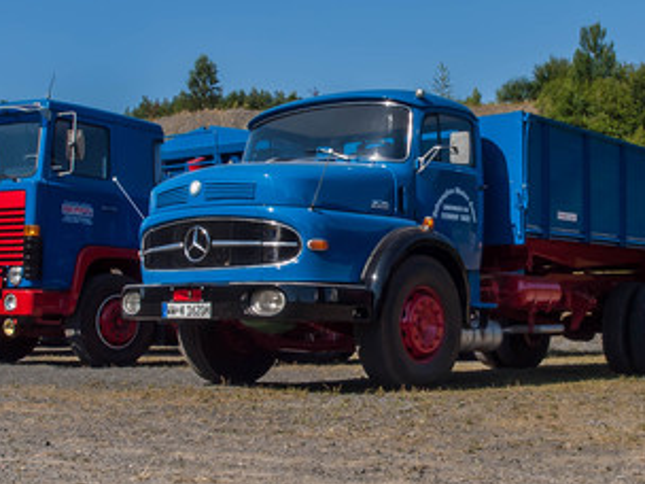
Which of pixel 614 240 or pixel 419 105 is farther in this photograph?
pixel 614 240

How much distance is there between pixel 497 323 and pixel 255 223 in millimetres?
3051

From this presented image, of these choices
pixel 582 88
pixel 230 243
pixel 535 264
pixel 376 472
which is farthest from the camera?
pixel 582 88

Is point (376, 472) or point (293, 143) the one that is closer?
point (376, 472)

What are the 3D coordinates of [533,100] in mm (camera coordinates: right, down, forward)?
(15255, -10195, 75816)

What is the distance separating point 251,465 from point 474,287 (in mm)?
5346

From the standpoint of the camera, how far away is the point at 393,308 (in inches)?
359

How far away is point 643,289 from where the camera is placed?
1247cm

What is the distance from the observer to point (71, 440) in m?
6.23

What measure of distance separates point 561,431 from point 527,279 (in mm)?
4387

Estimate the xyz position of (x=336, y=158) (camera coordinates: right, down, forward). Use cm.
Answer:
(13, -77, 983)

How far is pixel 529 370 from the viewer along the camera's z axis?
13.2 meters

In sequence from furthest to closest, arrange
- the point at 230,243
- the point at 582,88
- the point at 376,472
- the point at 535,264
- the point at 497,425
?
the point at 582,88 → the point at 535,264 → the point at 230,243 → the point at 497,425 → the point at 376,472

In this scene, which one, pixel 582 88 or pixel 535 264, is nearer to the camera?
pixel 535 264

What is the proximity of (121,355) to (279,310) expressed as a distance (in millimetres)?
5147

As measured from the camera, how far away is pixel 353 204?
9347mm

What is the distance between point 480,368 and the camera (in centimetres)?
1356

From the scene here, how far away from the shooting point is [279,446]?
6092mm

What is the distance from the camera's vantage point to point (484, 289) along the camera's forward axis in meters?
10.8

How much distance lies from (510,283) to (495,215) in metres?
0.72

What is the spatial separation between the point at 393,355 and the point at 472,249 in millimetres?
1775

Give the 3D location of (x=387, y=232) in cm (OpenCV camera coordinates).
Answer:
(57, -8, 925)

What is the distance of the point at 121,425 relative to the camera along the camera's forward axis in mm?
6950
